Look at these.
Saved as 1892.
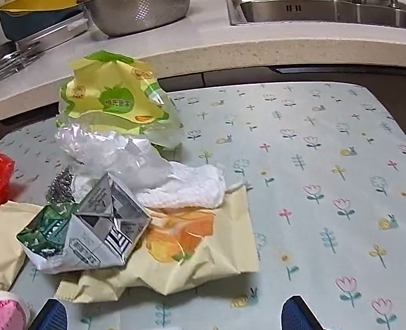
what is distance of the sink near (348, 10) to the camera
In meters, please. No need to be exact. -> The camera is 0.78 m from the sink near (348, 10).
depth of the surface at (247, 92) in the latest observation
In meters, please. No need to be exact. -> 0.44 m.
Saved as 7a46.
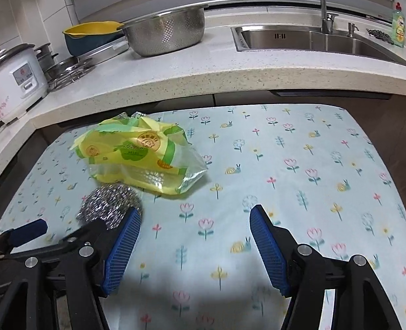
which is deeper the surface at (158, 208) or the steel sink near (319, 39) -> The steel sink near (319, 39) is the farther one.
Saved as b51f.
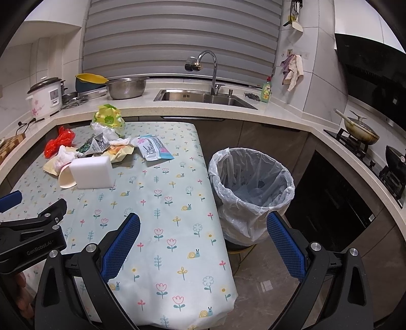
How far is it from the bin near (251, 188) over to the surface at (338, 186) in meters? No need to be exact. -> roughly 0.58 m
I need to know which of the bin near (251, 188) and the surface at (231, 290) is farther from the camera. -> The bin near (251, 188) is farther.
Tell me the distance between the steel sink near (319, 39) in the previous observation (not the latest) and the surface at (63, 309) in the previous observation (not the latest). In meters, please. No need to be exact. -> 1.00 m
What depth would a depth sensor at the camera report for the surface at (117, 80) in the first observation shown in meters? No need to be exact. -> The camera is 0.33 m from the surface at (117, 80) in the first observation shown.
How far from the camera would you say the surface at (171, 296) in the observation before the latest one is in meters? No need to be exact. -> 0.15 m.
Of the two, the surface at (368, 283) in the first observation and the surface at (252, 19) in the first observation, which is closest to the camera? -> Pretty sure it's the surface at (368, 283) in the first observation.
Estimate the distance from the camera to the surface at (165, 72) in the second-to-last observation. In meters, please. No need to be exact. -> I'd say 0.36 m.
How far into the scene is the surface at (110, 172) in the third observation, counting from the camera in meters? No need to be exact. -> 0.29 m, roughly.
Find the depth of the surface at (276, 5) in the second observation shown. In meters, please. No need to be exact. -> Roughly 0.64 m from the viewpoint.
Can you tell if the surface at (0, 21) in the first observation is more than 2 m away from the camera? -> nope
